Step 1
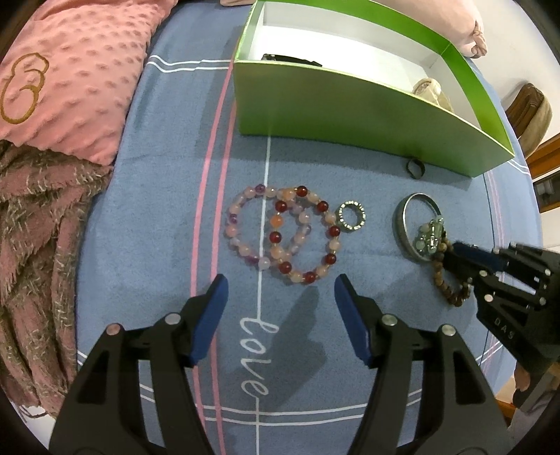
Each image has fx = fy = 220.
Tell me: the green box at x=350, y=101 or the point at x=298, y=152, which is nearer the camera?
The green box at x=350, y=101.
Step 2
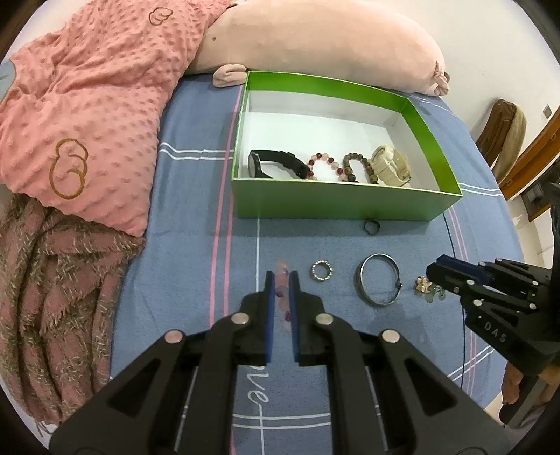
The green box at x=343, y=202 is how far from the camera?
Around 21.1 centimeters.
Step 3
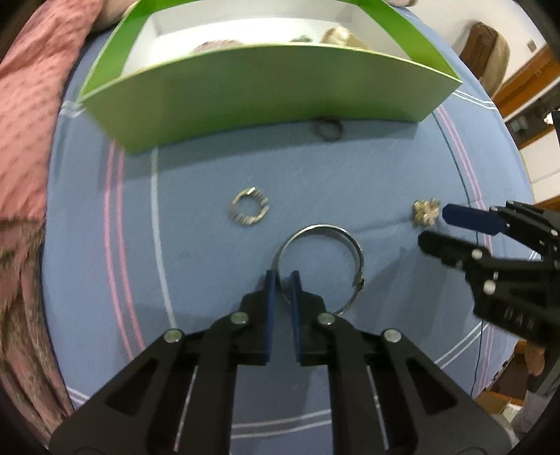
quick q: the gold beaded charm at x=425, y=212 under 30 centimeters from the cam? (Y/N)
Y.
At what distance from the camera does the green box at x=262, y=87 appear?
Around 10.9 centimeters.
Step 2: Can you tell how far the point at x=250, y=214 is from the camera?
Around 23.2 centimeters.
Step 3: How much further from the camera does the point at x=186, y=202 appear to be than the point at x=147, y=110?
Around 3.7 centimeters.
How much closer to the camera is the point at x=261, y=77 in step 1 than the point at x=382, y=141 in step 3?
6.4 centimeters.
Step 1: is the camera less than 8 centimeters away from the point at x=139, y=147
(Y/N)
N.
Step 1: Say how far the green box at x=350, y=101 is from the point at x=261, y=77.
Around 5.6 centimeters.
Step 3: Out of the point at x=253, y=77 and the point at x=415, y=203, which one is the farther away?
The point at x=415, y=203.
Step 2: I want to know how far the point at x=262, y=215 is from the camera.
Around 23.3 centimeters.
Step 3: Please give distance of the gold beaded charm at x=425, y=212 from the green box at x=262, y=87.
Around 14.8 centimeters.
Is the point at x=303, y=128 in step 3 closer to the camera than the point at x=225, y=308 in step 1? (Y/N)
N.
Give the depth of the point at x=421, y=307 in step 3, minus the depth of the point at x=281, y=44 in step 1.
-4.7 centimeters.
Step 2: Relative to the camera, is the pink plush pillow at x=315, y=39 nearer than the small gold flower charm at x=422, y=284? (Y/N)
N.
